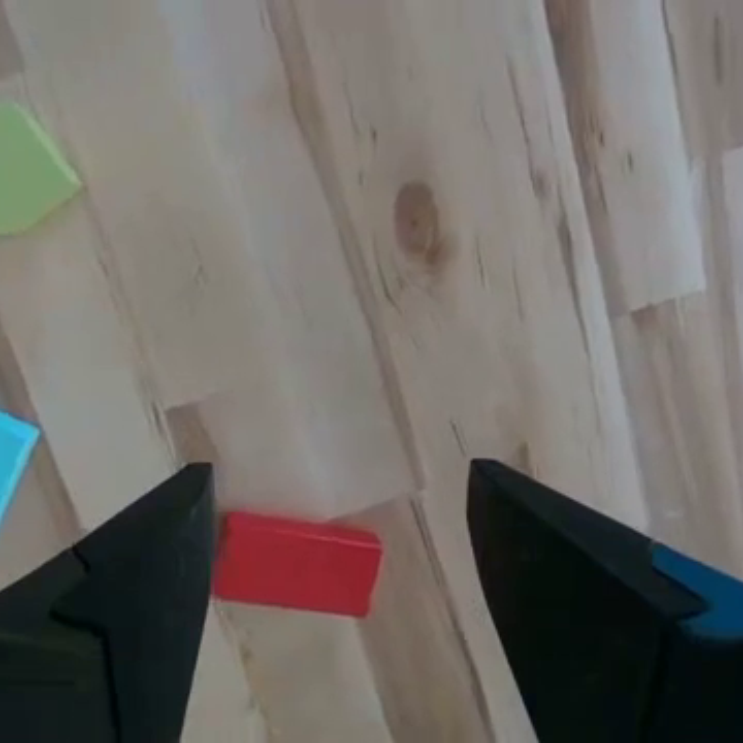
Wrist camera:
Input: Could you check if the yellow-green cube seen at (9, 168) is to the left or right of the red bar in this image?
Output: left
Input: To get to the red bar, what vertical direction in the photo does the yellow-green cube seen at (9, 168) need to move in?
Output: down
